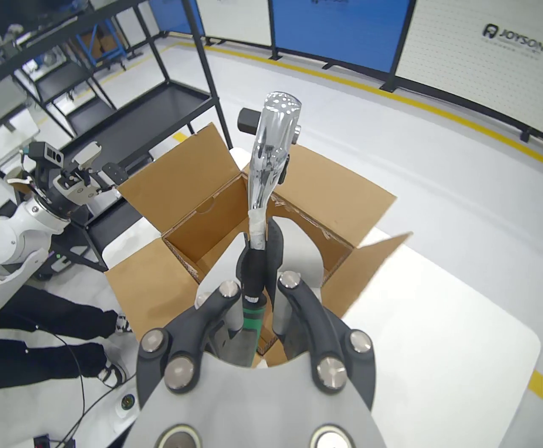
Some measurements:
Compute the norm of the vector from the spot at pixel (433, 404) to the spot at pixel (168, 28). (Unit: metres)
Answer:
4.669
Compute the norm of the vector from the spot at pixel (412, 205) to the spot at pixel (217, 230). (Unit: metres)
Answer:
1.283
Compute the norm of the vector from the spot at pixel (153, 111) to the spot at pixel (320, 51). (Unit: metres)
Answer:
2.206
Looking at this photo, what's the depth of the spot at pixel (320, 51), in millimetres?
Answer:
2088
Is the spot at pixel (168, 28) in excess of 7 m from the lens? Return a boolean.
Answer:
false
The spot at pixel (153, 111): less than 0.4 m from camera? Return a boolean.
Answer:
false
